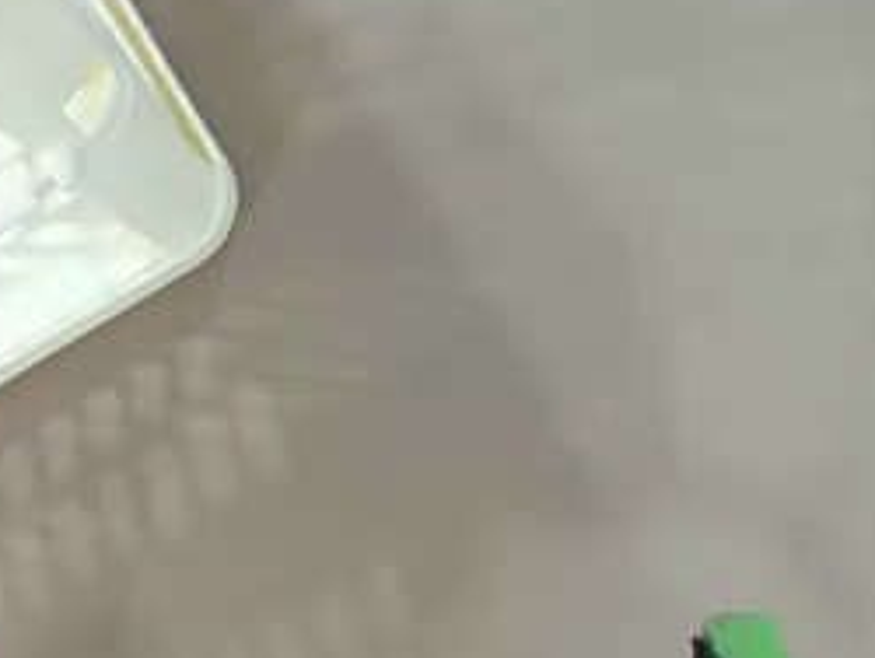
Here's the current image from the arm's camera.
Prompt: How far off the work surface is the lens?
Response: approx. 25.4 cm

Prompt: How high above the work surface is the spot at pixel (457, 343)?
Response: approx. 0.0 cm

